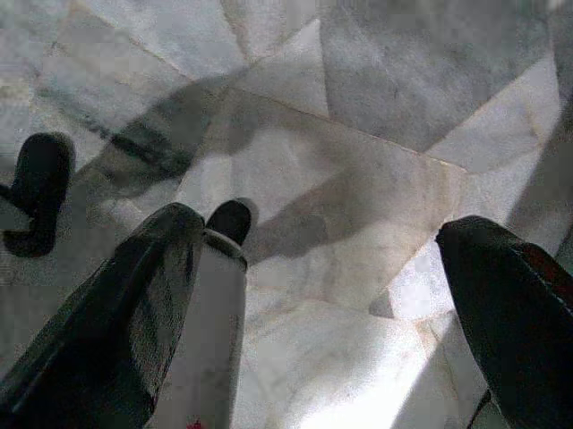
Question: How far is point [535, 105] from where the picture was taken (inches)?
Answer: About 27.6 inches

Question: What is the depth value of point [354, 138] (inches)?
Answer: About 25.6 inches

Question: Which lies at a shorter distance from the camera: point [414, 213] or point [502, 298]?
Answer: Point [502, 298]

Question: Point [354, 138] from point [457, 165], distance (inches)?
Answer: About 8.3 inches

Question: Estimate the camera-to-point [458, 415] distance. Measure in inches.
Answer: About 28.7 inches

